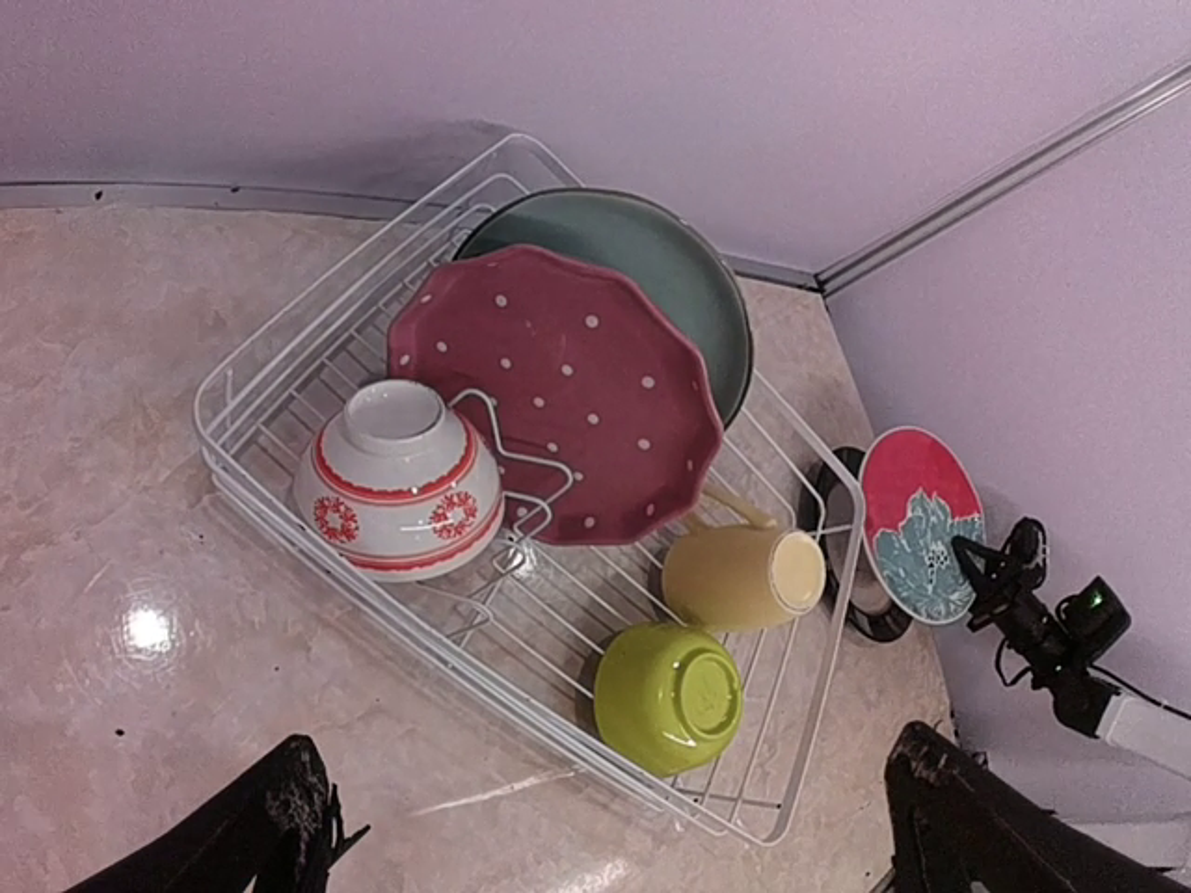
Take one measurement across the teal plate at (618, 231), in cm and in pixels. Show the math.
Real size ≈ 16.0 cm
Edges: (512, 203), (752, 353)
Size in the image = √((752 - 512)² + (353 - 203)²) = 283 px
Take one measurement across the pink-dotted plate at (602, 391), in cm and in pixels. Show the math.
Real size ≈ 18.7 cm
Edges: (453, 262), (681, 513)
Size in the image = √((681 - 453)² + (513 - 262)²) = 339 px
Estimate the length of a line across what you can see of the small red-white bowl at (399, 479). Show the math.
Real size ≈ 9.5 cm
Edges: (332, 421), (475, 556)
Size in the image = √((475 - 332)² + (556 - 421)²) = 197 px
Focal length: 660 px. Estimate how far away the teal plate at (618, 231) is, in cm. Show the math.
Distance = focal length × real size / size in the image = 660 × 16.0 / 283 = 37.3 cm
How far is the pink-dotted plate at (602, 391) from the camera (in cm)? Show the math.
Distance = focal length × real size / size in the image = 660 × 18.7 / 339 = 36.4 cm
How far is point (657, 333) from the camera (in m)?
0.320
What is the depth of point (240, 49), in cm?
29.8
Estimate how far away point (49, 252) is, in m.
0.297
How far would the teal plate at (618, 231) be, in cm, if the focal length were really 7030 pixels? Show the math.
Distance = focal length × real size / size in the image = 7030 × 16.0 / 283 = 397.5 cm
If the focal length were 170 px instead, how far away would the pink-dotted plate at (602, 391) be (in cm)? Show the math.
Distance = focal length × real size / size in the image = 170 × 18.7 / 339 = 9.4 cm
